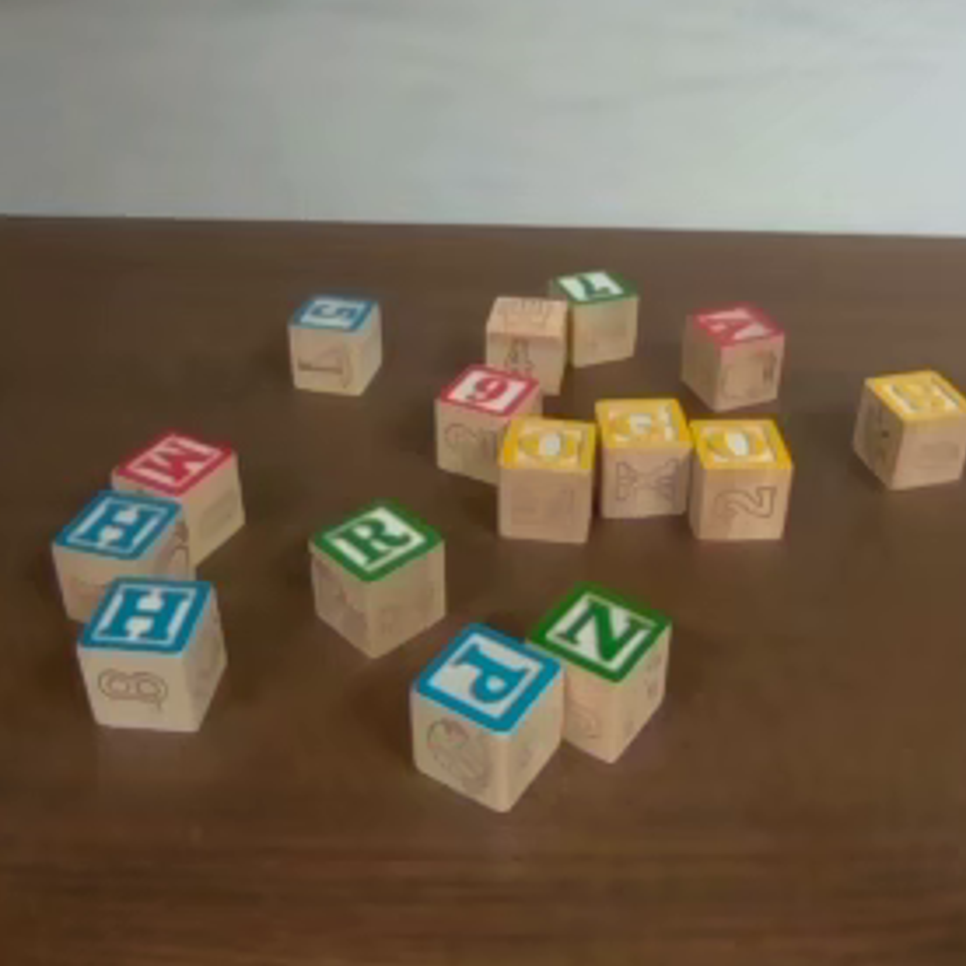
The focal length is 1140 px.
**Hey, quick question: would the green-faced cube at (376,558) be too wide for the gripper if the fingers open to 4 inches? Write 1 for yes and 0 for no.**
0

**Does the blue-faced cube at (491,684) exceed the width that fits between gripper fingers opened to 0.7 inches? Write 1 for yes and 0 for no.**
1

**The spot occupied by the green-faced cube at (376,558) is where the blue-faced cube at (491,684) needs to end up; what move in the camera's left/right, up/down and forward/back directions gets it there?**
1.4 inches left; 1.0 inches up; 1.7 inches forward

